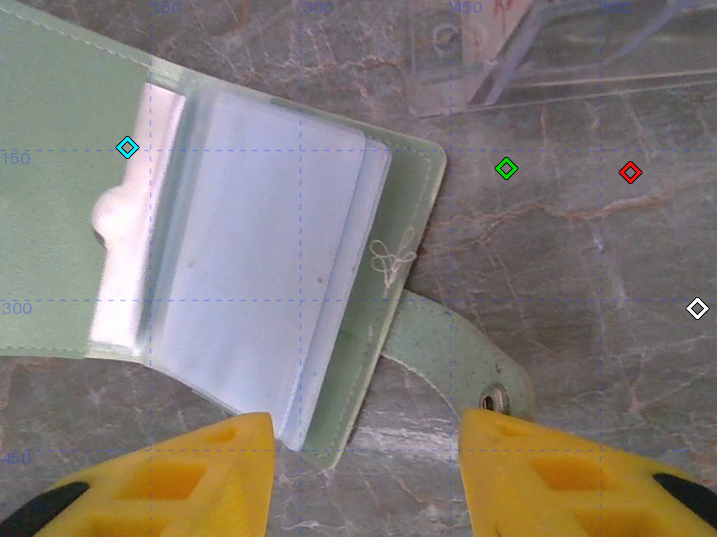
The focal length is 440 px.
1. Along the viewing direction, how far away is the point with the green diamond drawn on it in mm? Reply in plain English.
Roughly 118 millimetres from the viewpoint.
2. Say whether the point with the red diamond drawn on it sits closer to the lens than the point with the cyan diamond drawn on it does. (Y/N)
Y
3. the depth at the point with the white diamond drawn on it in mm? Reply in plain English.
About 108 millimetres from the camera.
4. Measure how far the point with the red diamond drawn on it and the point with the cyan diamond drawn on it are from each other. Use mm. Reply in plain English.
Approximately 145 millimetres.
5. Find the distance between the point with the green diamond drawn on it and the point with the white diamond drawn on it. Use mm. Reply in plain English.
Best guess: 59 millimetres.
